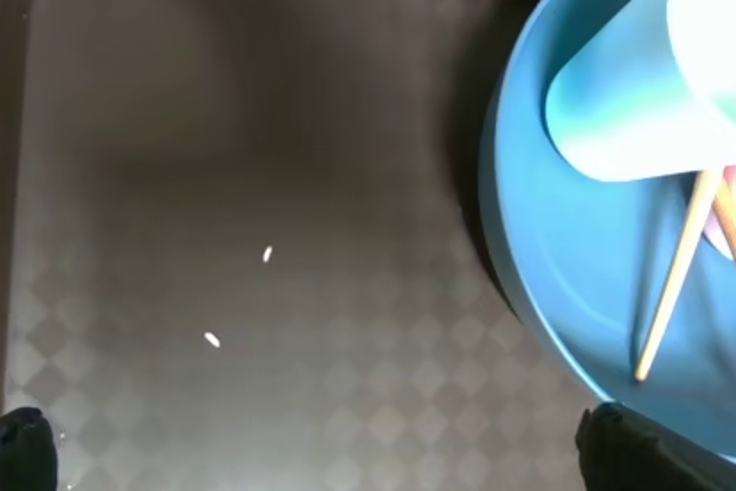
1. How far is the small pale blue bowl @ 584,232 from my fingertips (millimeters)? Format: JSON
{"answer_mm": 197}
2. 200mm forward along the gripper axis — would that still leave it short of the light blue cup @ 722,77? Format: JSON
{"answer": false}
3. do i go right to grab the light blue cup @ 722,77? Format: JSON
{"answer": true}
